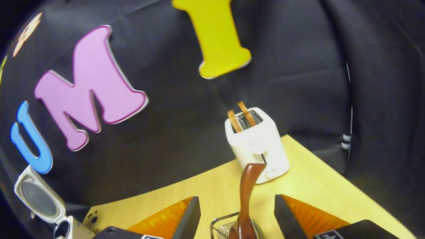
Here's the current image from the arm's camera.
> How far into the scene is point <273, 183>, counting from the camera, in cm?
36.5
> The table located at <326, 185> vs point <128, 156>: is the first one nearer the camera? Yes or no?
Yes
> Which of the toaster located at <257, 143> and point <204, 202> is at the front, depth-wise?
toaster located at <257, 143>
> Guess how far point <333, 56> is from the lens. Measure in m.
0.382
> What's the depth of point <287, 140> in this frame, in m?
0.513
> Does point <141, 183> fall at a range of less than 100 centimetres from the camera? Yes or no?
Yes
